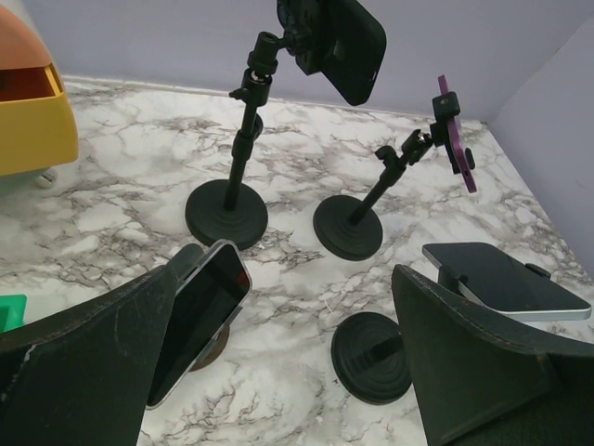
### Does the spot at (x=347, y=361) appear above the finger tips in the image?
no

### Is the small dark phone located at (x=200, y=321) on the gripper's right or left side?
left

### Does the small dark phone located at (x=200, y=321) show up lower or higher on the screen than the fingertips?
lower

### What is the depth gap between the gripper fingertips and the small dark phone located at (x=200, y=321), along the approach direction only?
2.6 inches

